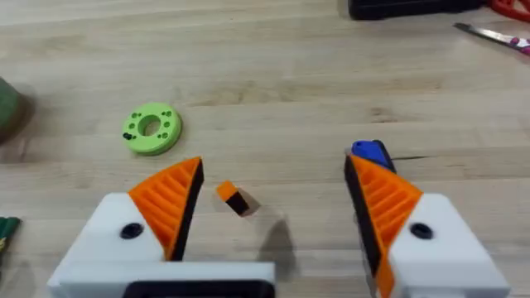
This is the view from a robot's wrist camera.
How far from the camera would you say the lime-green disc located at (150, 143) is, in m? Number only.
0.459
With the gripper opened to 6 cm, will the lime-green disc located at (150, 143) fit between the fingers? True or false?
false
